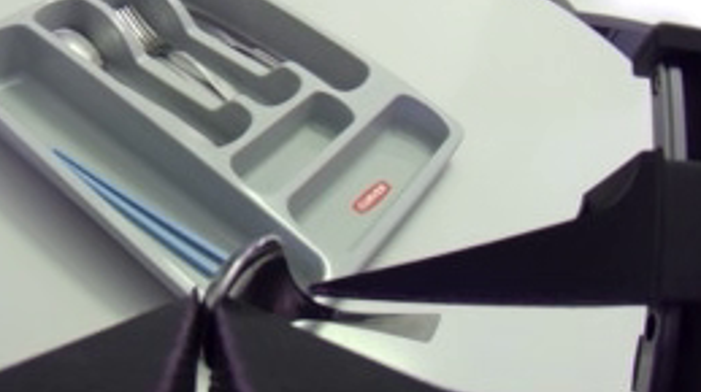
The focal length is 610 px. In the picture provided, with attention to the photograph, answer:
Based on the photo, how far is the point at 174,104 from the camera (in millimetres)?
492

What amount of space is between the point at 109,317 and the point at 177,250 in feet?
0.224

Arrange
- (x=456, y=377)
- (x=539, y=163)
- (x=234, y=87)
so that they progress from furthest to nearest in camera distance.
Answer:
(x=539, y=163)
(x=234, y=87)
(x=456, y=377)

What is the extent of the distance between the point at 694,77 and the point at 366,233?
0.998 feet

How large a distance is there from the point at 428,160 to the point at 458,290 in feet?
1.365

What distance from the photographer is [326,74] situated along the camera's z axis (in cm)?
55.8

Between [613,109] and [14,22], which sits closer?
[14,22]

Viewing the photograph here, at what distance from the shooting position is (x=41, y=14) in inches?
18.40

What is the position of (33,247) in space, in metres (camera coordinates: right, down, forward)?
(-0.215, 0.039, 0.381)

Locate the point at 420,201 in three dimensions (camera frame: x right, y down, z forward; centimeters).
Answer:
(5.8, 0.5, 50.3)

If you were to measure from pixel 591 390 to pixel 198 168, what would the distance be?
13.20 inches

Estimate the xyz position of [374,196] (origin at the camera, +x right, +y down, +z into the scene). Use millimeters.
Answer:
(20, 0, 491)

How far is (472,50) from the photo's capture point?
0.679 metres

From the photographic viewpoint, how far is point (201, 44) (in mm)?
536

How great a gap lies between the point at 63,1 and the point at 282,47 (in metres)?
0.210

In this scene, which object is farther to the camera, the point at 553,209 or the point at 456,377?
the point at 553,209

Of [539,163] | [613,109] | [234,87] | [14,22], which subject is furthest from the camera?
[613,109]

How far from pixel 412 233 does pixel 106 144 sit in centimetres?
25.1

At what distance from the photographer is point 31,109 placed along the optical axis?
1.506 feet

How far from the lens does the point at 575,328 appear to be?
45.7 cm

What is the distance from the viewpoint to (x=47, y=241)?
388 millimetres

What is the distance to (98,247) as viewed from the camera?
397mm

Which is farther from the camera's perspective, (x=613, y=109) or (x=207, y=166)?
(x=613, y=109)
